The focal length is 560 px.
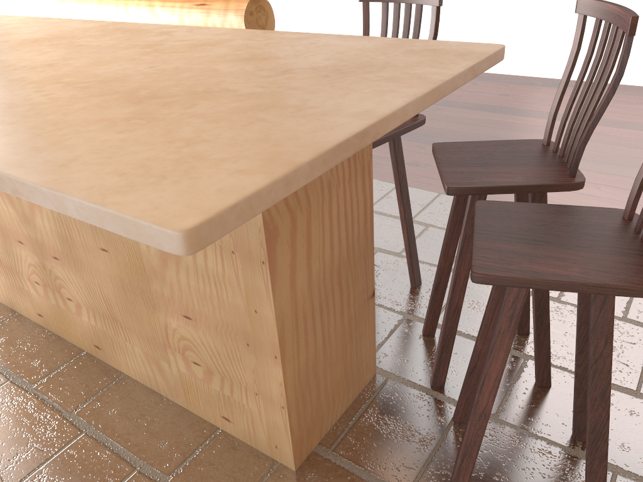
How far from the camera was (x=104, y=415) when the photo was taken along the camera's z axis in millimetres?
2121

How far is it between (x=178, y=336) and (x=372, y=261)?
718 mm

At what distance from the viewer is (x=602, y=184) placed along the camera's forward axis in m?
3.57

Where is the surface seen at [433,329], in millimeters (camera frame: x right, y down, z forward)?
(478, 376, 2376)

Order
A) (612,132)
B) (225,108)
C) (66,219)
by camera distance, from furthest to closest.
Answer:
(612,132) > (66,219) > (225,108)

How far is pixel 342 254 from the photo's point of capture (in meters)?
1.76

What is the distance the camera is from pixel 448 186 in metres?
1.69

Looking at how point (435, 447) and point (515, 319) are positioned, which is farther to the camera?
point (435, 447)

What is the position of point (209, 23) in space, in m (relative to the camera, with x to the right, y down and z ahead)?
(-0.75, -1.46, 3.74)

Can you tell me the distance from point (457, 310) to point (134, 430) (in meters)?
1.26

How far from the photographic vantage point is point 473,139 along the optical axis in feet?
14.5

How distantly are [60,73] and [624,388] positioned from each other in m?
2.18

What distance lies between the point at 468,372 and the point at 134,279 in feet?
3.82

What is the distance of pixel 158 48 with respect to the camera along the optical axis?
1787mm

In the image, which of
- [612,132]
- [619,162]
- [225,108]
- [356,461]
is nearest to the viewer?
[225,108]

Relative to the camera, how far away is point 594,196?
343cm

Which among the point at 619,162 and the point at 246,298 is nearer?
the point at 246,298

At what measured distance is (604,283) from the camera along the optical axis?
1219 mm

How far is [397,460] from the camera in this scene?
1.86 m

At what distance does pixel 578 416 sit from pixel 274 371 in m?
1.01

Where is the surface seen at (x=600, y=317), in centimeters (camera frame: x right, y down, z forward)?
(67, 18, 134)

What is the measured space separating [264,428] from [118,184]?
124cm

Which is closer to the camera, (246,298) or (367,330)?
(246,298)
